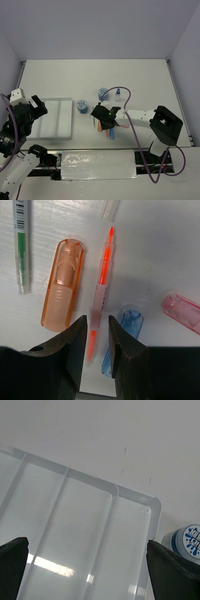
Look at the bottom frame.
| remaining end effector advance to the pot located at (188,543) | 4.8 inches |
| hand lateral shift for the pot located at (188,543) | 6.4 inches to the right |
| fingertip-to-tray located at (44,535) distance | 9.8 inches |
